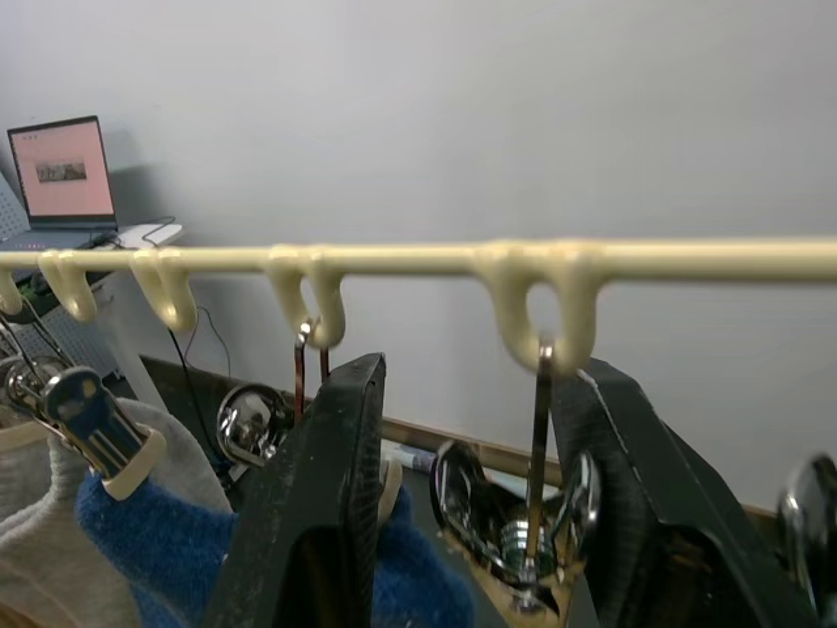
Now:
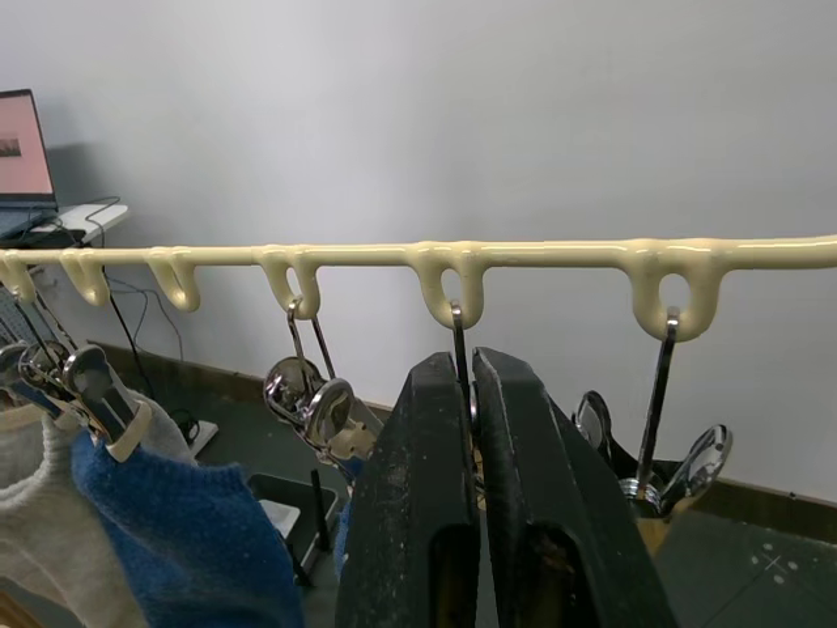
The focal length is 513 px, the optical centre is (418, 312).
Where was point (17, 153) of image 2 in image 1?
[83, 176]
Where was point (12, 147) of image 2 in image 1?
[79, 170]
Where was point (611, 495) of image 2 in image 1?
on the gripper
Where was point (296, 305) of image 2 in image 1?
moved
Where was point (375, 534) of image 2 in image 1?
on the gripper
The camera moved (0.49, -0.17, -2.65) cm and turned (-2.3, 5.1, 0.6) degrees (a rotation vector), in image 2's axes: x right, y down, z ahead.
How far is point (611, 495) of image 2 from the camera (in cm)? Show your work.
Match in image 1: it moves with the camera, so can't triangulate
Depth ≈ 6.5 cm
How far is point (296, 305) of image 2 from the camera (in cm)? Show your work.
Match in image 1: it moved, so can't triangulate
Depth ≈ 14.0 cm
